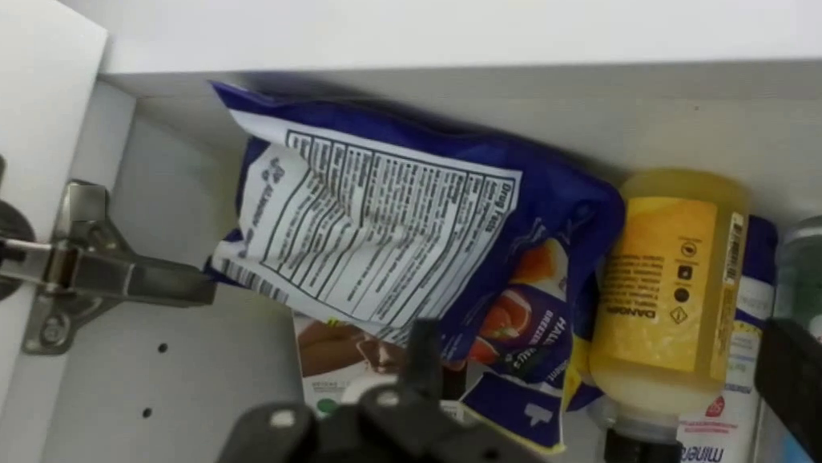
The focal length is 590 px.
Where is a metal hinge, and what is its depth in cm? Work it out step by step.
Position in the image: (122, 276)
Edge pixels: (51, 354), (102, 186)
Size in the image = √((102 − 51)² + (354 − 186)²) = 176 px
Physical size ≈ 6.7 cm
Distance from the camera = focal length × physical size ÷ size in the image = 590 × 6.7 ÷ 176 = 22.5 cm
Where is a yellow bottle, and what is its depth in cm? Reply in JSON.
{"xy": [666, 279], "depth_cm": 19.6}
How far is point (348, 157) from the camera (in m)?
0.195
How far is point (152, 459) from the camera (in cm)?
29.1
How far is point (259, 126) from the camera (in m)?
0.191
